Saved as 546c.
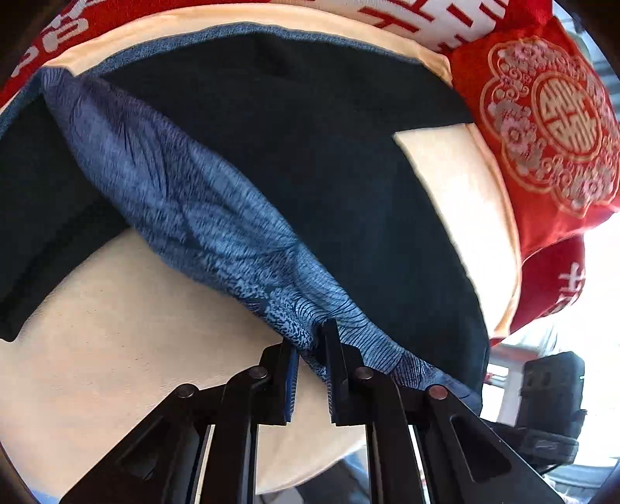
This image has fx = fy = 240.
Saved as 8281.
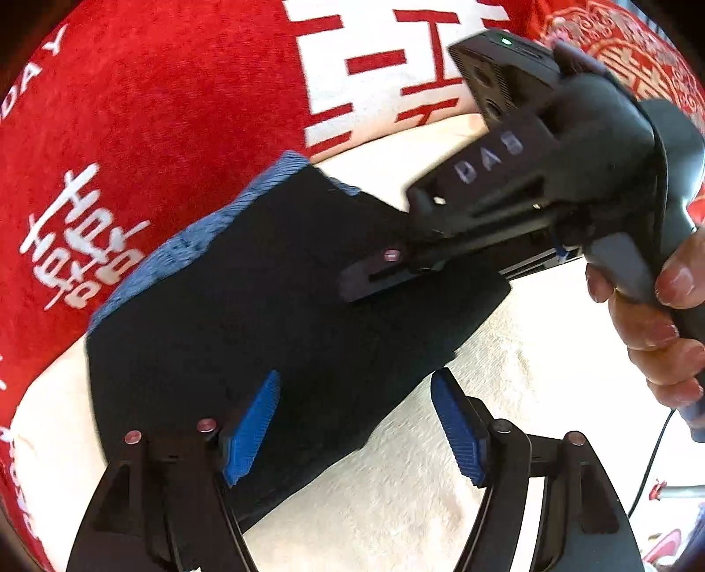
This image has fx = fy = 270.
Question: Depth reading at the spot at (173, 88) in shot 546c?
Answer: The image puts the spot at (173, 88) in shot 546c at a depth of 103 mm.

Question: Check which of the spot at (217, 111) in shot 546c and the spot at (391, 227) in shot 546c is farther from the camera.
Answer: Of the spot at (217, 111) in shot 546c and the spot at (391, 227) in shot 546c, the more distant from the viewpoint is the spot at (391, 227) in shot 546c.

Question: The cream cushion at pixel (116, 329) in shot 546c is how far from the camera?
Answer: The distance from the camera to the cream cushion at pixel (116, 329) in shot 546c is 94 mm.

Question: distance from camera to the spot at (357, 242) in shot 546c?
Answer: From the lens, the spot at (357, 242) in shot 546c is about 148 mm away.

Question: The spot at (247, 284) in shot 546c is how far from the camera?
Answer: The depth of the spot at (247, 284) in shot 546c is 112 mm.

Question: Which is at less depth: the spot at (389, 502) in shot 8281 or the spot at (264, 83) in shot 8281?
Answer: Of the spot at (264, 83) in shot 8281 and the spot at (389, 502) in shot 8281, the one nearer the lens is the spot at (389, 502) in shot 8281.

